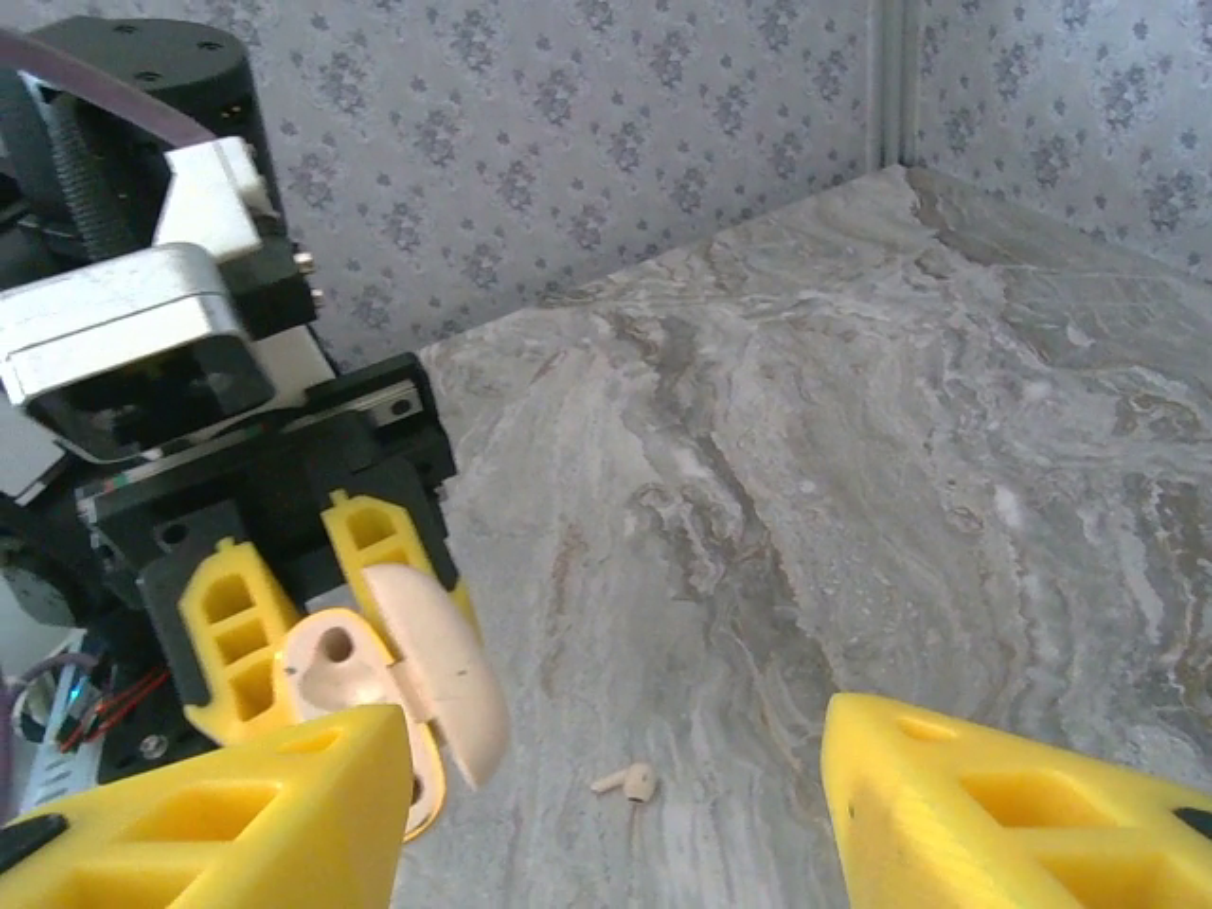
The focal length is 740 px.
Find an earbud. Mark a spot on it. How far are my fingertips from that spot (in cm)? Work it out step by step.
Where the fingertips would meet: at (616, 735), depth ≈ 9.3 cm
Earbud: at (637, 777), depth ≈ 34.3 cm
Forward = object depth - fingertip depth = 34.3 - 9.3 = 25.0 cm
Right of the fingertips ≈ 1.2 cm
Down from the fingertips ≈ 11.5 cm
Total distance = √(forward² + right² + down²) = √(25.0² + 1.2² + 11.5²) = 27.5 cm
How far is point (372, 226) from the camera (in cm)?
68.8
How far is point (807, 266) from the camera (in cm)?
67.2
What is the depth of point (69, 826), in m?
0.064
